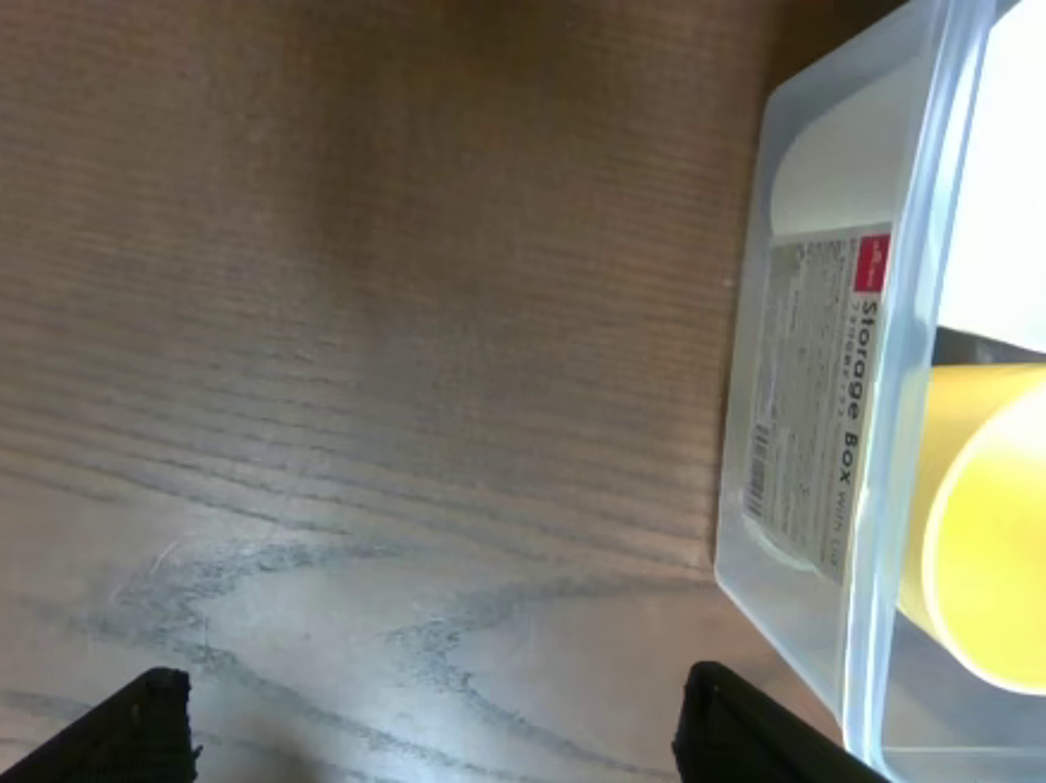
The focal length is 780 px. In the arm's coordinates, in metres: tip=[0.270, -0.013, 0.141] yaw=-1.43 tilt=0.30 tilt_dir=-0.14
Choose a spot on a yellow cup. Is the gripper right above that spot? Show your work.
Yellow cup: pixel (1042, 545)
Where the gripper would land: (373, 455)
Offset right in the picture ~ 0.171 m
Offset up in the picture ~ -0.011 m
Picture right, in the arm's axes = (cos(yaw), sin(yaw)) = (cos(-1.43), sin(-1.43)) = (0.140, -0.990)
Picture up, in the arm's axes = (-sin(yaw), cos(yaw)) = (0.990, 0.140)
Move = offset right * picture right + offset up * picture up = 0.171 * (0.140, -0.990) + (-0.011) * (0.990, 0.140) = (0.013, -0.171) m
Target = tip + move = (0.270, -0.013) + (0.013, -0.171) = (0.283, -0.184) m
Length of the move = sqrt(0.013**2 + (-0.171)**2) = 0.171 m
Lined up (within 0.02 m)? 0.171 >= 0.02, so no
